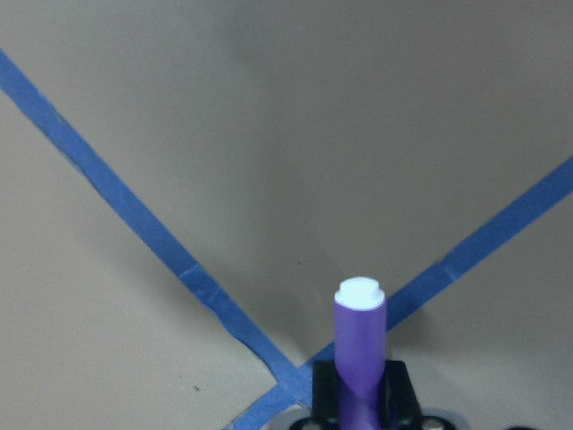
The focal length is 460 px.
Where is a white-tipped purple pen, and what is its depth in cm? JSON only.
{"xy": [361, 307], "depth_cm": 14.2}
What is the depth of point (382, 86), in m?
0.151
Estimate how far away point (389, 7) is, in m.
0.146
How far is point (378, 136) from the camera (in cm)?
15.5
